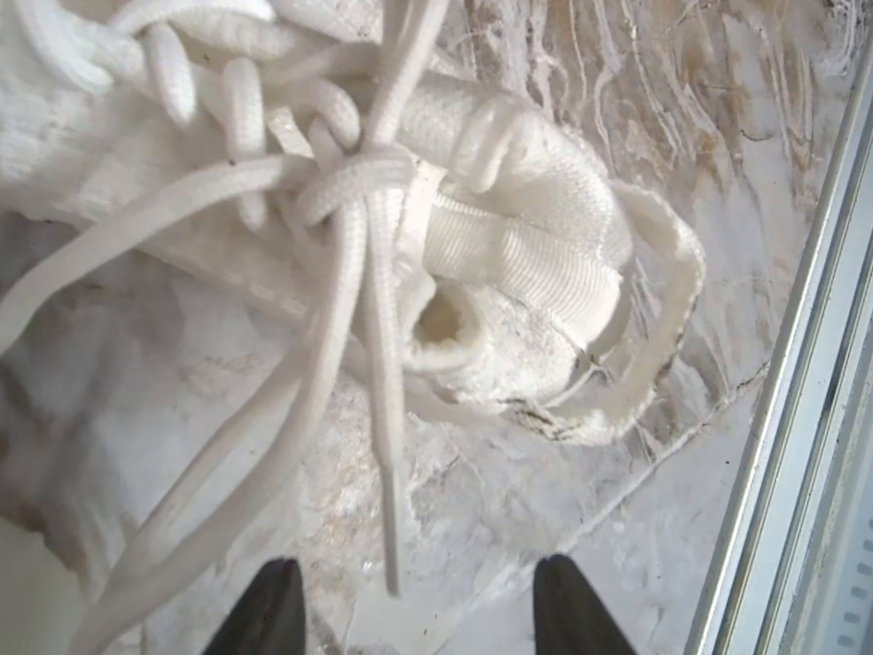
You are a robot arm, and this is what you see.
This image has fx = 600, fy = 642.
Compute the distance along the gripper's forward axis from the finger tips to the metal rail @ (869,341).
17.9 cm
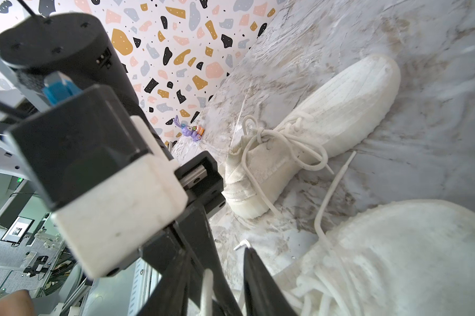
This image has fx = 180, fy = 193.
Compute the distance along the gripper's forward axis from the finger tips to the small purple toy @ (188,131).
42.2 cm
